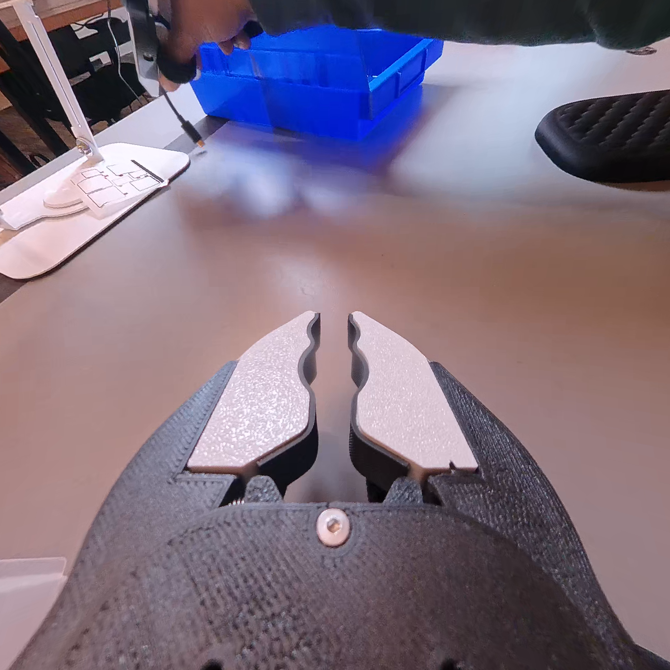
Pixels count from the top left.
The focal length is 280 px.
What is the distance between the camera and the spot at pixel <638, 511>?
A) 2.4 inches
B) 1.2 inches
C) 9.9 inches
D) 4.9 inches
D)
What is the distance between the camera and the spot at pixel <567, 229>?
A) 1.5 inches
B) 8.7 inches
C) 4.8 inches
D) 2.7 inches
B)
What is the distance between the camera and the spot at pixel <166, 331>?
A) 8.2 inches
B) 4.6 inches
A)
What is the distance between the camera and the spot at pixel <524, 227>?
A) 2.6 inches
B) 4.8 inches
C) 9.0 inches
C)
